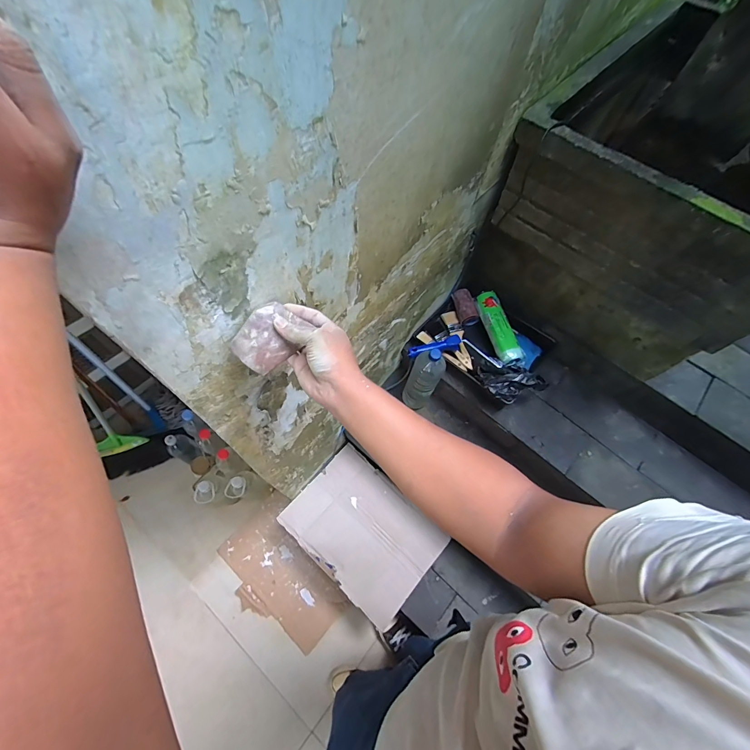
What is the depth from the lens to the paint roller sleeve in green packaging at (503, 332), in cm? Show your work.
Opposite edges: (482, 292), (513, 362)
Real span parallel to the image plane ≈ 23.2 cm
Span in pixels = √((513 - 482)² + (362 - 292)²) = 77 px
Focal length ≈ 360 px
Distance = focal length · real span / span in pixels = 360 · 23.2 / 77 = 108.5 cm
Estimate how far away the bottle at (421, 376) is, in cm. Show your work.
Opposite edges: (439, 350), (406, 406)
Real span parallel to the image plane ≈ 19.3 cm
Span in pixels = √((439 - 406)² + (406 - 350)²) = 65 px
Distance = focal length · real span / span in pixels = 360 · 19.3 / 65 = 106.9 cm
